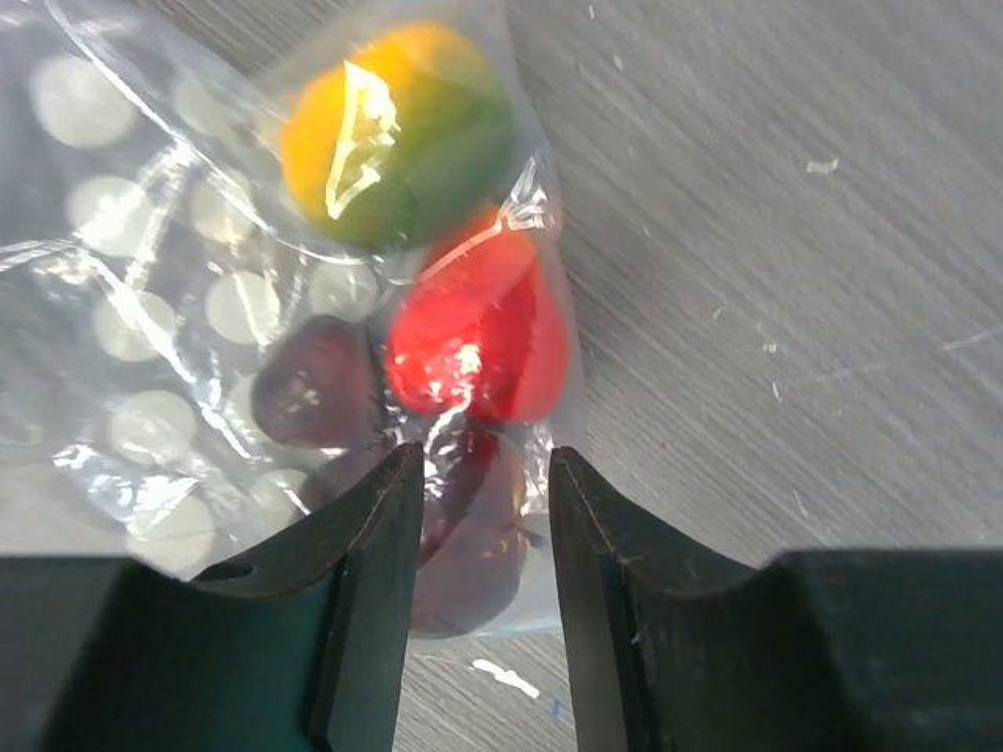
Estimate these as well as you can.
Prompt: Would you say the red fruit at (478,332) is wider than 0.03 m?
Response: yes

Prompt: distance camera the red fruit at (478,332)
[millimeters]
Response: 190 mm

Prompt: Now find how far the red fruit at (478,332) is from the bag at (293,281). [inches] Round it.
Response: 4 in

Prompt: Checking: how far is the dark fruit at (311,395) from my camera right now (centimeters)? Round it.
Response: 21 cm

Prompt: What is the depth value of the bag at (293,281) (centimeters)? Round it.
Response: 25 cm

